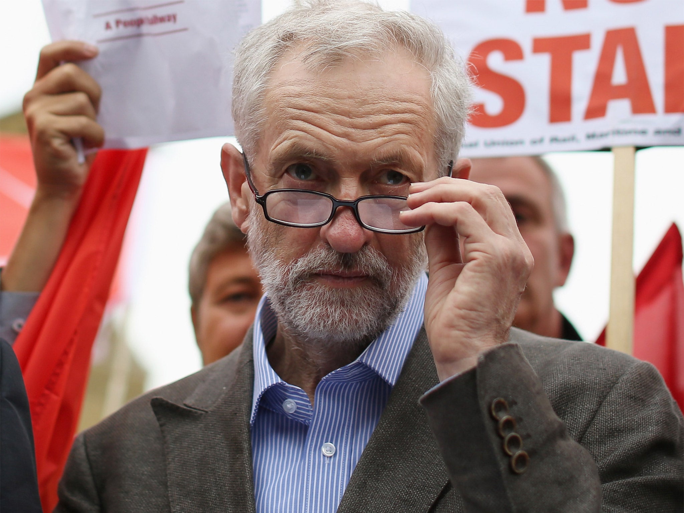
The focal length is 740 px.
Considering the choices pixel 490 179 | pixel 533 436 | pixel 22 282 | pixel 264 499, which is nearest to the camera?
pixel 533 436

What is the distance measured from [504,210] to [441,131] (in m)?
0.53

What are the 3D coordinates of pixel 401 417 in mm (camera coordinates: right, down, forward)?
(176, 479, 2189)

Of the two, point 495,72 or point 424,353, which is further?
point 495,72

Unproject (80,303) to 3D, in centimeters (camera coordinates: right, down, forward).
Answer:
(-108, 19, 306)

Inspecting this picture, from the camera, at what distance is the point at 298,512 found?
2.14 m

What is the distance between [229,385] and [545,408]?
1.19 meters

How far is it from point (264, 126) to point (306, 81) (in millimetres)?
212

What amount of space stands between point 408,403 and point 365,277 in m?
0.40

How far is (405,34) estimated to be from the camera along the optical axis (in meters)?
2.40

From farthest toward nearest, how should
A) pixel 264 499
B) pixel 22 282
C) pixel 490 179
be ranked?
pixel 490 179, pixel 22 282, pixel 264 499

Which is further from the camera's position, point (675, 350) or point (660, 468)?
point (675, 350)

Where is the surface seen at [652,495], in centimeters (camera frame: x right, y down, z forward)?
(80, 62, 191)

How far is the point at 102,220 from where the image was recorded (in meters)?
3.19

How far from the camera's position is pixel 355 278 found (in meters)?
2.26

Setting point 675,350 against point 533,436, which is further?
point 675,350

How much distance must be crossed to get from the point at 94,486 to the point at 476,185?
162cm

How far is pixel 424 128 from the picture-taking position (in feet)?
7.64

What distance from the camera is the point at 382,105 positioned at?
7.41 feet

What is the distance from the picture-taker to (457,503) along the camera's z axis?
6.59 feet

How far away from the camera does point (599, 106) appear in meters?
3.16

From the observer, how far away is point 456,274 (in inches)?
78.8

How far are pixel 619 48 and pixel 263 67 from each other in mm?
1607
